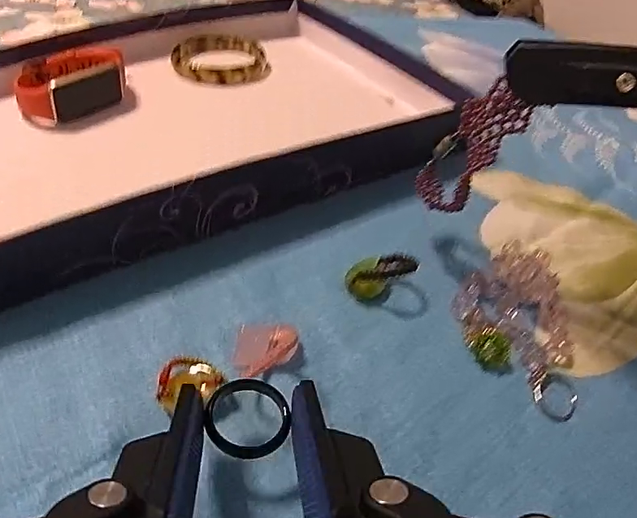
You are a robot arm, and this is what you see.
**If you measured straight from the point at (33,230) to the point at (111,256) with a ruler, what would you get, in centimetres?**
3.4 centimetres.

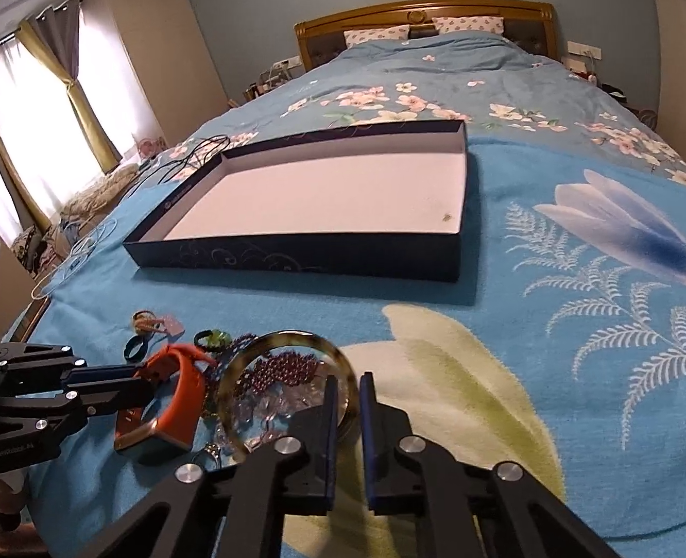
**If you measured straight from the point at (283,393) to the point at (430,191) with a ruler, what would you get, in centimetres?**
18.1 centimetres.

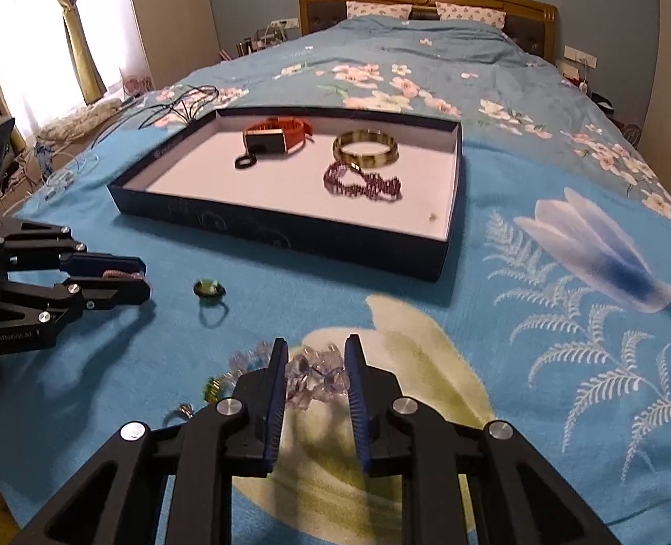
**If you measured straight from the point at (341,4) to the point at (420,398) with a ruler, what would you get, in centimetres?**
239.7 centimetres.

